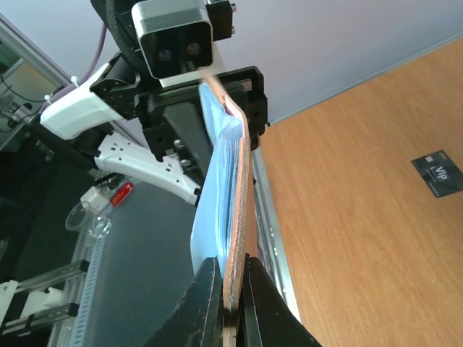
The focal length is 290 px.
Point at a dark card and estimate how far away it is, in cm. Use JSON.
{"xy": [438, 173], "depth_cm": 47.7}
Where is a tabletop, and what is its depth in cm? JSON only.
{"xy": [362, 217], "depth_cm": 49.8}
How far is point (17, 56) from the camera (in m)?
0.717
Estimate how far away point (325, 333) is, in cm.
42.6
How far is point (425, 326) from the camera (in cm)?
37.6
